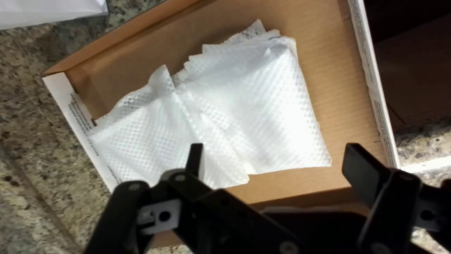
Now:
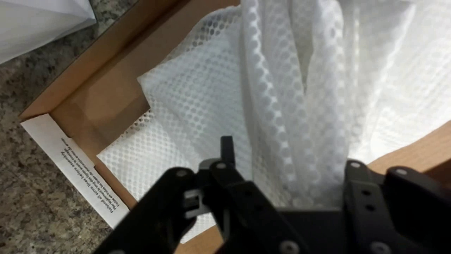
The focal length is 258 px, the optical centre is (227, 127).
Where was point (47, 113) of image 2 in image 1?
[63, 72]
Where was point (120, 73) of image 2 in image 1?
[121, 57]
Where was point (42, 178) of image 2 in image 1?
[54, 115]
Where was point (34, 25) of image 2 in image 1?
[60, 14]
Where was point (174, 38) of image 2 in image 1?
[165, 42]
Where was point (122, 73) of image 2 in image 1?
[122, 57]
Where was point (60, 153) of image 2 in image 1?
[67, 105]
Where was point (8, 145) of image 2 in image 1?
[32, 85]
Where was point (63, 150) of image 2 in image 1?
[70, 103]
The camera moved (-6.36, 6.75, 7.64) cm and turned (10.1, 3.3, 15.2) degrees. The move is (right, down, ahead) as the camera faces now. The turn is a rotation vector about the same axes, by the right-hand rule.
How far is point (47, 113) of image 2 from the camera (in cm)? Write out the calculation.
In image 1: (63, 72)
Lens distortion: small
Corrected for the turn = (63, 72) rotated by (-10.1, -3.3, -15.2) degrees = (40, 165)
Disparity in y = 165 - 113 = 52 px
Pixels from centre = 165 - 127 = 38 px
Depth = (focal length × move down - pixels from centre × move ahead) / disparity = (258 × 6.75 - 38 × 7.64) / 52 = (1741.5 - 290.32) / 52 = 1451.18 / 52 = 27.9 cm
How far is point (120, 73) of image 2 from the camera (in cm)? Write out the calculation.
In image 1: (121, 57)
Lens distortion: small
Corrected for the turn = (121, 57) rotated by (-10.1, -3.3, -15.2) degrees = (97, 134)
Disparity in y = 134 - 73 = 61 px
Pixels from centre = 134 - 127 = 7 px
Depth = (focal length × move down - pixels from centre × move ahead) / disparity = (258 × 6.75 - 7 × 7.64) / 61 = (1741.5 - 53.48) / 61 = 1688.02 / 61 = 27.7 cm
